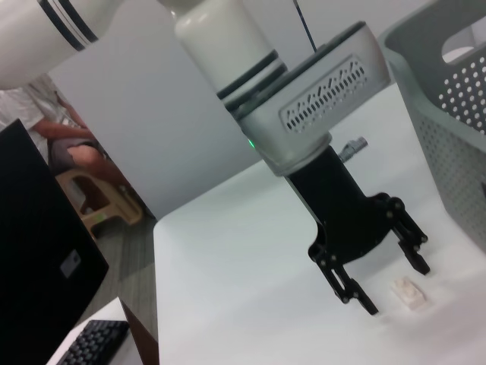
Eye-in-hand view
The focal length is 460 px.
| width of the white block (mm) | 20 |
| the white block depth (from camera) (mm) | 415 |
